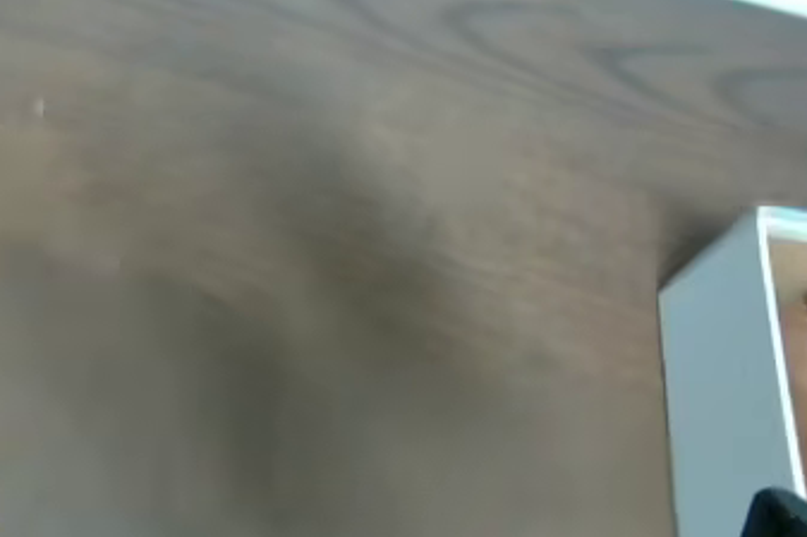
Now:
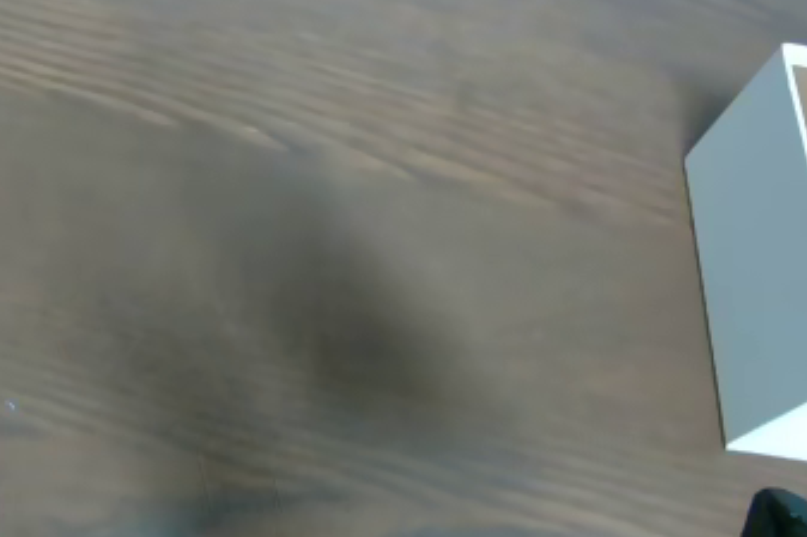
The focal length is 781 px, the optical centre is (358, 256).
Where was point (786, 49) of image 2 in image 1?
[762, 213]
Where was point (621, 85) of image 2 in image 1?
[597, 210]
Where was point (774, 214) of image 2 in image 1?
[740, 400]
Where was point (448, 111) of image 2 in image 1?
[414, 247]
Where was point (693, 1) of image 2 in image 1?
[677, 108]
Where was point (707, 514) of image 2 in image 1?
out of view
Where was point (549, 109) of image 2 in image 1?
[520, 241]
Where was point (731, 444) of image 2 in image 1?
out of view
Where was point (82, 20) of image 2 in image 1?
[35, 151]
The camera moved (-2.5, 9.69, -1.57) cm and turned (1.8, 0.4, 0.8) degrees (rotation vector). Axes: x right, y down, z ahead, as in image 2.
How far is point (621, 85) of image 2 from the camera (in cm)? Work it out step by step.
Match in image 1: (597, 210)
Lens distortion: small
With the camera's turn undone = (597, 210) rotated by (-1.8, -0.4, -0.8) degrees = (590, 231)
Shift in y = 231 - 85 = 146 px
Pixels from centre = 231 - 256 = -25 px
Depth = (focal length * move down - pixels from centre * move ahead) / shift = (781 * 9.69 - (-25) * (-1.57)) / 146 = (7567.89 - 39.25) / 146 = 7528.64 / 146 = 51.6 cm
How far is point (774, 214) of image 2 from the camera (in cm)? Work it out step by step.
Match in image 1: (740, 400)
Lens distortion: small
With the camera's turn undone = (740, 400) rotated by (-1.8, -0.4, -0.8) degrees = (738, 420)
Shift in y = 420 - 214 = 206 px
Pixels from centre = 420 - 256 = 164 px
Depth = (focal length * move down - pixels from centre * move ahead) / shift = (781 * 9.69 - 164 * (-1.57)) / 206 = (7567.89 - (-257.48)) / 206 = 7825.37 / 206 = 38.0 cm
